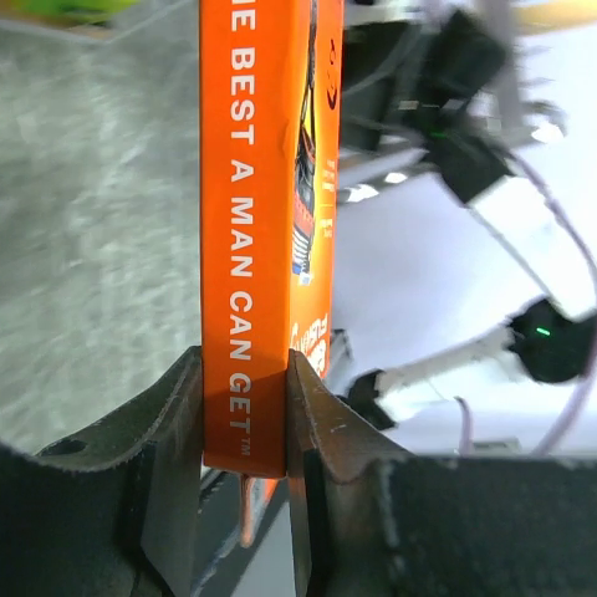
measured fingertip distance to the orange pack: 84 mm.
